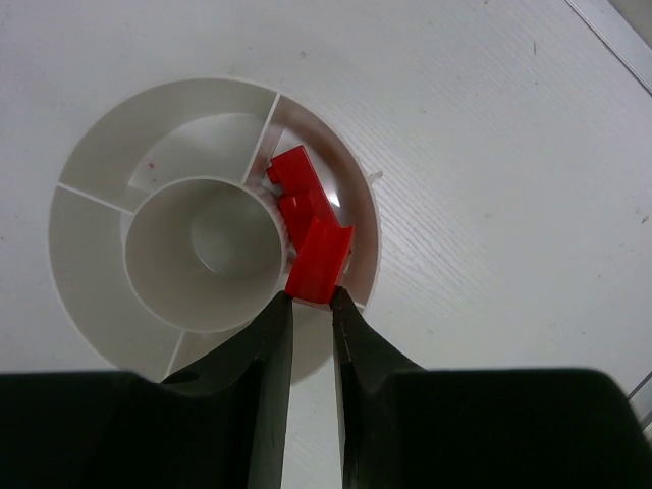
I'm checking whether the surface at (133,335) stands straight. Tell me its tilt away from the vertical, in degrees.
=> 11 degrees
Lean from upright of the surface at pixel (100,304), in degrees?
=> 8 degrees
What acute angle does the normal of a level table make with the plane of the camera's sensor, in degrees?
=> 81 degrees
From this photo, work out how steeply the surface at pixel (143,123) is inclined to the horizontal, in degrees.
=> 89 degrees
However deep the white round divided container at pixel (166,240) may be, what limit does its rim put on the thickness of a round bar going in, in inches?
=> 2.2 inches
